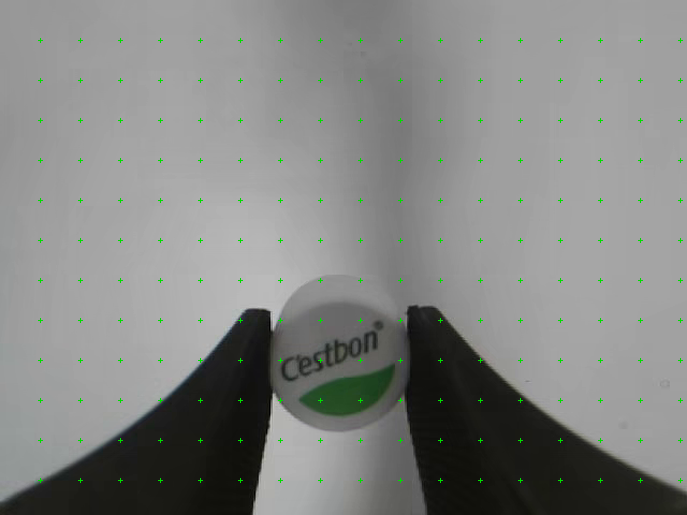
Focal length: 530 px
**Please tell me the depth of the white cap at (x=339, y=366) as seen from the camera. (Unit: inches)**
Roughly 4.1 inches from the viewpoint.

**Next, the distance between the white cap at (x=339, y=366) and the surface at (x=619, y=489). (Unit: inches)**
It comes to 2.2 inches.

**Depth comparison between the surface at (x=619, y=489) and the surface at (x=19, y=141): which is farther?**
Probably the surface at (x=19, y=141).

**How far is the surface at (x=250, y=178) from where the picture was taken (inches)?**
I'd estimate 10.9 inches.

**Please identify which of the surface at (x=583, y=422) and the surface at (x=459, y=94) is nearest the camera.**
That's the surface at (x=459, y=94).

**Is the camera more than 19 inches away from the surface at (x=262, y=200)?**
No

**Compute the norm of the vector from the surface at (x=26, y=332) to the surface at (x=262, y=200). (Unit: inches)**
The distance is about 5.8 inches.

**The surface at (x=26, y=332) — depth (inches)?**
The surface at (x=26, y=332) sits about 11.3 inches away.

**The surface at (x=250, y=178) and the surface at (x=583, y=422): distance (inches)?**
Straight line: 9.7 inches.

